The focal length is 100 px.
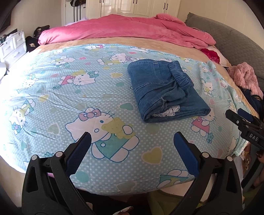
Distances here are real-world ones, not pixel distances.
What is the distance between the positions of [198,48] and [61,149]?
4.368 feet

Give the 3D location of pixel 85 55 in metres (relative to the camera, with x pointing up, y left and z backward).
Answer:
(0.210, 0.194, -0.360)

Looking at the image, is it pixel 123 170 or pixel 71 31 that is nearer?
pixel 123 170

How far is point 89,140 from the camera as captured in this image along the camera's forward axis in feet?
0.34

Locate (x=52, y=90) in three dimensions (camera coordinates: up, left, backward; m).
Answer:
(0.042, 0.222, -0.219)

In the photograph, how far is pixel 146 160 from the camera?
150mm

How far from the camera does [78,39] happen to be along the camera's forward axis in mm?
552

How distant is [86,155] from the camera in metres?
0.14

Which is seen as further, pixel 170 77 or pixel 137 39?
pixel 137 39

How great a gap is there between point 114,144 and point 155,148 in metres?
0.07

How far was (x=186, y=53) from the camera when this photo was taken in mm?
583

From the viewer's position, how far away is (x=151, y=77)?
8.70 inches

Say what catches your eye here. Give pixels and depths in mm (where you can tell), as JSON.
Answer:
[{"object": "pink fuzzy garment", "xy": [245, 77]}, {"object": "pink duvet", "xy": [125, 31], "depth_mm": 601}, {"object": "light-blue cartoon-cat sheet", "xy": [69, 92], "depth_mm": 223}, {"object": "grey headboard cushion", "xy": [234, 38]}]

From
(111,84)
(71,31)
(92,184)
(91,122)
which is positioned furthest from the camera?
(71,31)

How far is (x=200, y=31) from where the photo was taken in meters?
0.72

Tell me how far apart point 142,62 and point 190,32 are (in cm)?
104.5

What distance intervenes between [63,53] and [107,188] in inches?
22.08

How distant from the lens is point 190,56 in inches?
22.10
